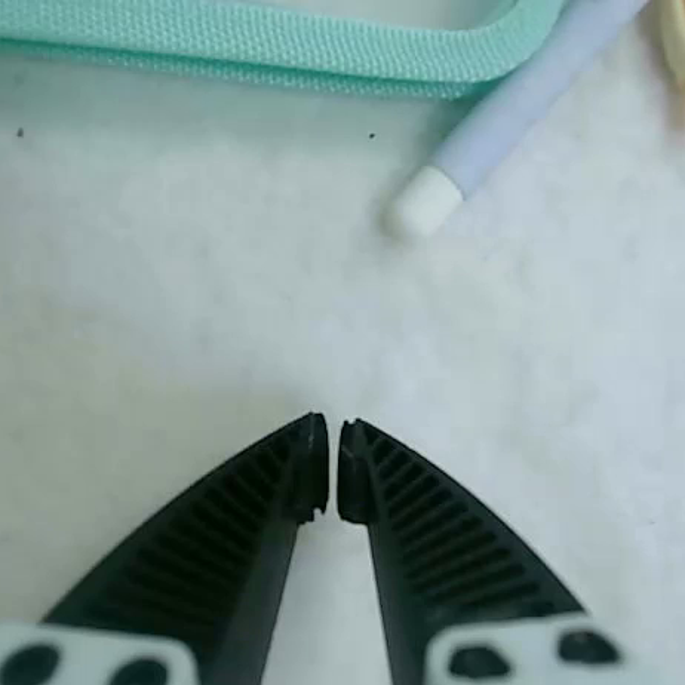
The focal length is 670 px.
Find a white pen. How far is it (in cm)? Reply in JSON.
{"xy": [587, 25], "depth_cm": 14.6}
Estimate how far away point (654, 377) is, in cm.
15.3
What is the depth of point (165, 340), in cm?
14.4
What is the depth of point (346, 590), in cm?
14.5
